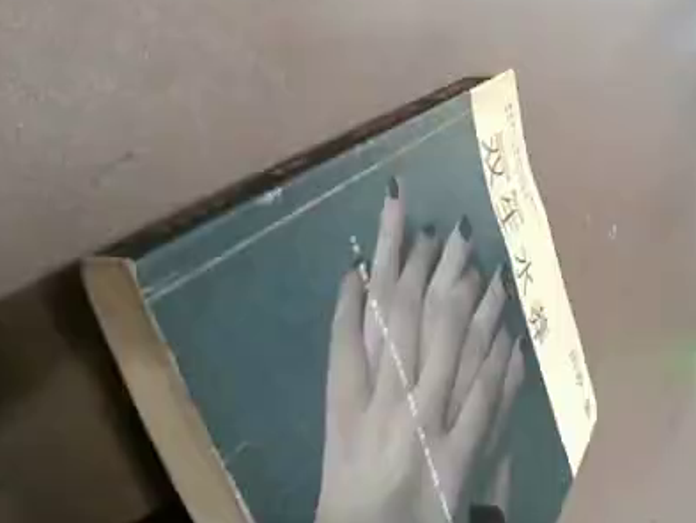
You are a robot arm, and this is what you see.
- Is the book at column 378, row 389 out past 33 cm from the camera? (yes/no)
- No.
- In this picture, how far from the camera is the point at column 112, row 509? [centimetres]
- 14.3 cm.
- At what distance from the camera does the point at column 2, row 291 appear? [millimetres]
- 131 mm.
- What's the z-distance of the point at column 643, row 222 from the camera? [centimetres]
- 46.7 cm.
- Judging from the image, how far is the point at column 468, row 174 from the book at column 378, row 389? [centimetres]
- 9.6 cm.
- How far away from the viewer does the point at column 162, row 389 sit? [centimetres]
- 11.8 cm.
